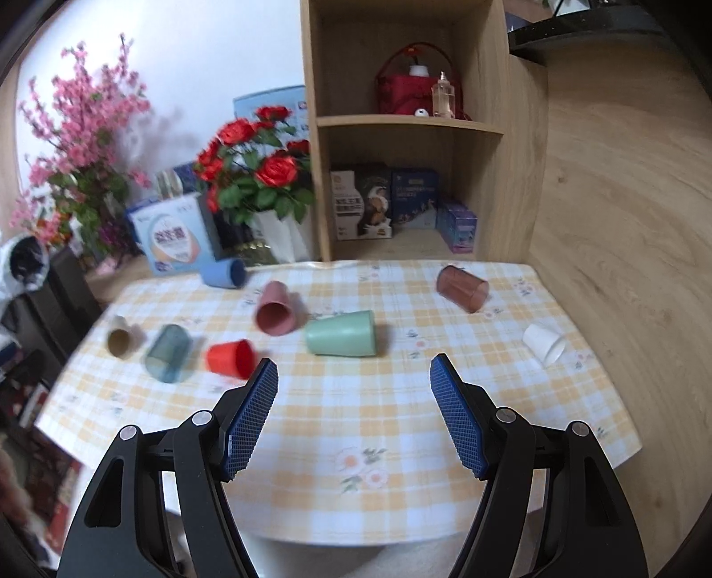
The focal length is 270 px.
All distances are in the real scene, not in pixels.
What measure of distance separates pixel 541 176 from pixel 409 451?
2.133 ft

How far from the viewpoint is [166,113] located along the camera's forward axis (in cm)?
68.3

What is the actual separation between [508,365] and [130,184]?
1420 millimetres

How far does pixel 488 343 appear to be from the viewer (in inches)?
17.02

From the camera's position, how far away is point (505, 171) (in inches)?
20.05

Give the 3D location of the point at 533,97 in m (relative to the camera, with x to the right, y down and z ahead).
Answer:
(0.406, -0.445, 0.389)

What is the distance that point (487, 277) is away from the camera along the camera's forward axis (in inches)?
23.45

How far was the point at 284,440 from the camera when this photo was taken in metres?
0.32

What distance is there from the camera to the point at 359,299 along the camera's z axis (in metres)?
0.56

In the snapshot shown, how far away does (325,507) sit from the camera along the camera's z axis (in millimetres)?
241

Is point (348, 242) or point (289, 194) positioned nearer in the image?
point (289, 194)

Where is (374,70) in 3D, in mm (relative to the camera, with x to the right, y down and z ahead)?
(71, -692, 630)

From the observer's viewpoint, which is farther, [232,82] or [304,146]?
[232,82]

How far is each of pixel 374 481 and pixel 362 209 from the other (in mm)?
700

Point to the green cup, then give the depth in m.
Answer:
(342, 340), 0.402 m

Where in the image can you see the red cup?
(232, 358)

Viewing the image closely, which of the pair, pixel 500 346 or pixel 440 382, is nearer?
pixel 440 382

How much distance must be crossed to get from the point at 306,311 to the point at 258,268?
0.23 m

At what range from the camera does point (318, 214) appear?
0.58 metres
